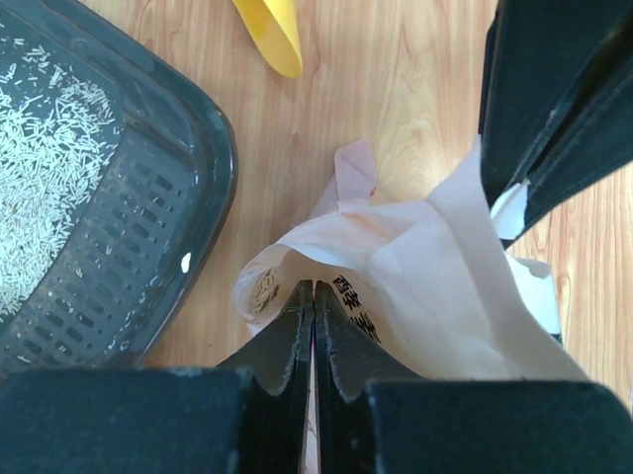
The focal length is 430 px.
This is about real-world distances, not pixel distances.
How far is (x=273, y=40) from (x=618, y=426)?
0.312 m

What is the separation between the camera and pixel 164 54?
32.1cm

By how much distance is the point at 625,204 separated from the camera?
0.313 meters

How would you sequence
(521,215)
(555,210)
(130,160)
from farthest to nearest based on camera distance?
(555,210), (130,160), (521,215)

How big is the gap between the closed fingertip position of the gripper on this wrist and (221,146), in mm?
133

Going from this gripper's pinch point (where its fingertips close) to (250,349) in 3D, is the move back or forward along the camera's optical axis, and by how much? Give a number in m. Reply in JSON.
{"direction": "back", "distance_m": 0.062}

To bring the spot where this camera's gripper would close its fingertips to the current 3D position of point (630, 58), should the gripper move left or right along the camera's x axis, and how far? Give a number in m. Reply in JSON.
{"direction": "right", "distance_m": 0.059}

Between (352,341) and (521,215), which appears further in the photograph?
(521,215)

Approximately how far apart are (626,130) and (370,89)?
9.70 inches

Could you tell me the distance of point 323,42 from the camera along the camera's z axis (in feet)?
1.051

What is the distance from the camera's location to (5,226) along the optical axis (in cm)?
30.7

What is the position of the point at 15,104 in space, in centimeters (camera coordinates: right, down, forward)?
(-22.5, -10.0, 31.7)

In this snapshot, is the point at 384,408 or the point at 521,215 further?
the point at 521,215

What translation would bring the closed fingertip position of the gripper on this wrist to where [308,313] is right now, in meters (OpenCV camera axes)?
(-0.001, 0.001, -0.037)

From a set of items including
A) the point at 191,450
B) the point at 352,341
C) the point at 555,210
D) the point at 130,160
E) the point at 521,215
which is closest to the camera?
the point at 191,450

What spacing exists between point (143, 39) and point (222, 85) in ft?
0.229

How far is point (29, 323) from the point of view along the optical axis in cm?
24.5

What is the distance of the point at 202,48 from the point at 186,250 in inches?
6.61

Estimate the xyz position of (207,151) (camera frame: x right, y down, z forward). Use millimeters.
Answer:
(-61, -48, 239)

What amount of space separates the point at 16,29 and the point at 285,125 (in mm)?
215

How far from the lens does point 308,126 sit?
31.8 centimetres

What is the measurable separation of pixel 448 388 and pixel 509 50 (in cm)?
7.9

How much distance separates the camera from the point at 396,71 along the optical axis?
31.9 centimetres

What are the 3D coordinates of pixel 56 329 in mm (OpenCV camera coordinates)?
(-148, 53, 242)

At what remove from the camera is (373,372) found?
0.249 feet

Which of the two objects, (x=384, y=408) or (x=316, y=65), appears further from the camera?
(x=316, y=65)

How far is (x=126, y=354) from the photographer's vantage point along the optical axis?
24.3 centimetres
